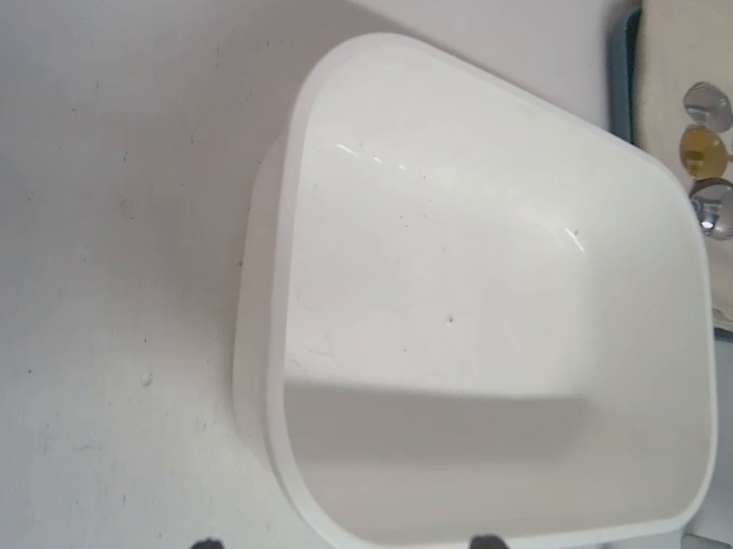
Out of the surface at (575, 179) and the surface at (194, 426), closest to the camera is the surface at (194, 426).
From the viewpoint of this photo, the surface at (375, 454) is 24.6 cm away.
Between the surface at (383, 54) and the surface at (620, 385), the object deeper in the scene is the surface at (620, 385).
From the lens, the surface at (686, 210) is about 29.2 cm away.
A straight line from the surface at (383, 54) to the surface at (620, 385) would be 22.8 cm long.
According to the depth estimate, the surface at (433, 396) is 27.1 cm from the camera.
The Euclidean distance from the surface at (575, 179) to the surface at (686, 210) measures 5.4 cm.
